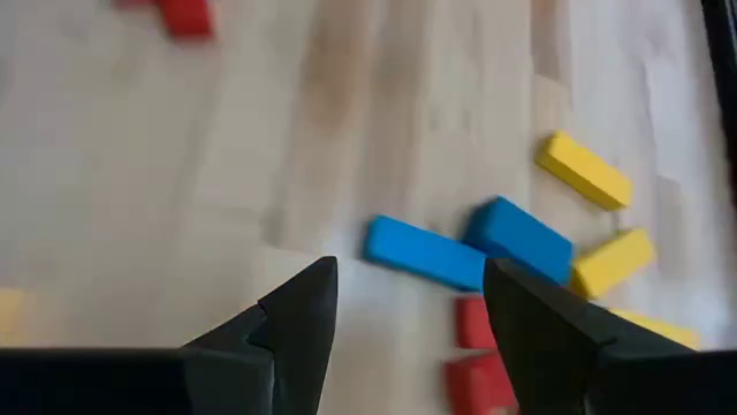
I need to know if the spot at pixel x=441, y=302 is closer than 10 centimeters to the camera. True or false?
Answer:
false
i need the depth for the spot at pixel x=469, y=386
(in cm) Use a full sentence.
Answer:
The spot at pixel x=469, y=386 lies at roughly 20.5 centimeters from the camera.
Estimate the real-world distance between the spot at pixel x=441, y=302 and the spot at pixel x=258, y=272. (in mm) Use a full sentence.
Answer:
The Euclidean distance from the spot at pixel x=441, y=302 to the spot at pixel x=258, y=272 measures 110 millimeters.
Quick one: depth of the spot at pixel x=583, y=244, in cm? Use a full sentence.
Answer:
The spot at pixel x=583, y=244 lies at roughly 27.5 centimeters from the camera.
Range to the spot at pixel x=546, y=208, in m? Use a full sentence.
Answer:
Relative to the camera, the spot at pixel x=546, y=208 sits at a depth of 0.274 meters.
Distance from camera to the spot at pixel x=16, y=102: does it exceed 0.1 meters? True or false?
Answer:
true
